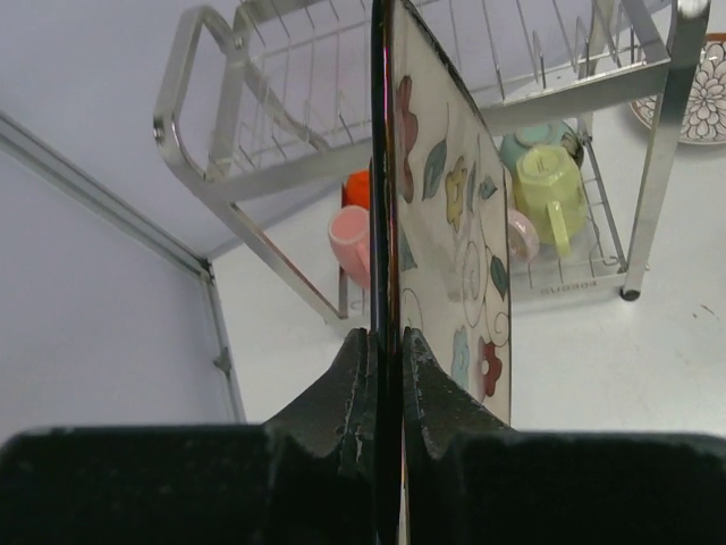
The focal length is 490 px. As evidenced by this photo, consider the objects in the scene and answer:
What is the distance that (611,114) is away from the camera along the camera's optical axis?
2.405 feet

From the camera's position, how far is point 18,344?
0.50 m

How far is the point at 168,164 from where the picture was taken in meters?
0.41

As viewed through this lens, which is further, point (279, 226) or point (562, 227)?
point (279, 226)

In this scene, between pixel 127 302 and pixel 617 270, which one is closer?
pixel 617 270

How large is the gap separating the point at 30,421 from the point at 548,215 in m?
0.57

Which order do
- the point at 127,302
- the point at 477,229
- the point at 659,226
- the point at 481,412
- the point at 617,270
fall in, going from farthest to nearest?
the point at 127,302 > the point at 659,226 > the point at 617,270 > the point at 477,229 > the point at 481,412

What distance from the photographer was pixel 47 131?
65.4 centimetres

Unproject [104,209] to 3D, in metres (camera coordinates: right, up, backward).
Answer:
(-0.377, 0.092, -0.748)

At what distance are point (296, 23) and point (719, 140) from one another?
0.58 metres

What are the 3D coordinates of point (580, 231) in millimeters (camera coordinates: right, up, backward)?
(277, 53, -606)

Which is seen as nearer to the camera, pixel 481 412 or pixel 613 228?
pixel 481 412

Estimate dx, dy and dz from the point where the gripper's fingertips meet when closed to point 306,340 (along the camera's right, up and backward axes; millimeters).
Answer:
(-95, -84, -619)

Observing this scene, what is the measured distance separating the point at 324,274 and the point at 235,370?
0.21m

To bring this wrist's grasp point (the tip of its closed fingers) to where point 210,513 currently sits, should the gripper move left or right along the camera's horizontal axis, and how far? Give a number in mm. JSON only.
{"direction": "left", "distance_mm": 19}

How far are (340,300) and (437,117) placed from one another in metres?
0.55

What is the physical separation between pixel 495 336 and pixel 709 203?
1.685ft

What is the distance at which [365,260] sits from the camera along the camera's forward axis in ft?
2.05

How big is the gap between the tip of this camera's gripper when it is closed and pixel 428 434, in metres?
0.08

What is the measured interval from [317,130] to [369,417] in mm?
749

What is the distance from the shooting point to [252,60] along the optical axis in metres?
0.59

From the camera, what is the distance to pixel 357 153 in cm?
38.8

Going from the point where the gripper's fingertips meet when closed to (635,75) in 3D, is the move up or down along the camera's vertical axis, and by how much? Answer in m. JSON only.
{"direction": "up", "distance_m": 0.154}

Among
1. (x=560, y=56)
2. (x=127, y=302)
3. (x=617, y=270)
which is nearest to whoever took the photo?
(x=617, y=270)

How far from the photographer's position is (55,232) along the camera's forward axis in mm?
637

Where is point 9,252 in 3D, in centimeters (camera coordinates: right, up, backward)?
(-37.7, 2.1, -55.2)

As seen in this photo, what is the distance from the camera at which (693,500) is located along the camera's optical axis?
2.9 cm
